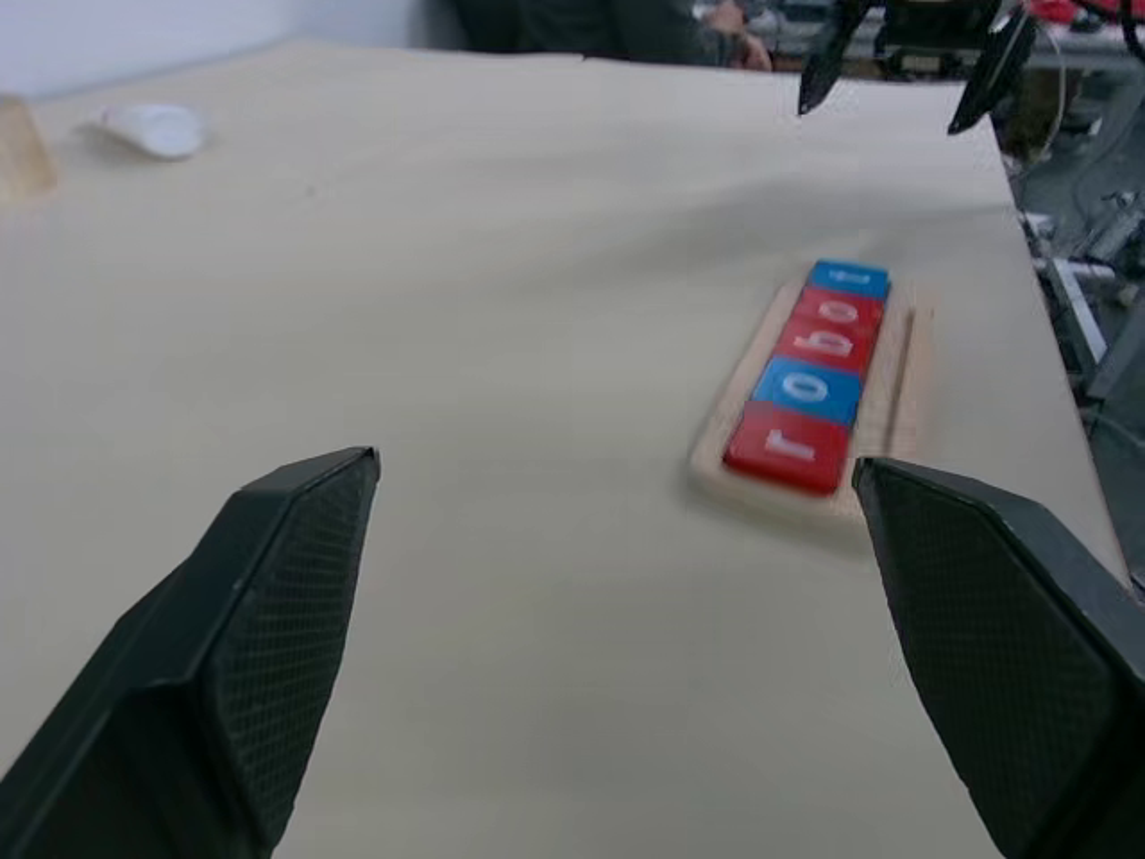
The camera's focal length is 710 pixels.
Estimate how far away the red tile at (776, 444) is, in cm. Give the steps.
Actual size: about 3.1 cm
Edge pixels: (734, 433), (844, 462)
Size in pixels = sqrt((844 - 734)^2 + (462 - 433)^2) = 114 px
Depth = focal length * actual size / size in pixels = 710 * 3.1 / 114 = 19.3 cm
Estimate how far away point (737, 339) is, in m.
0.27
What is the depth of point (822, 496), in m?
0.18
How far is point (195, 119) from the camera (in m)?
0.47
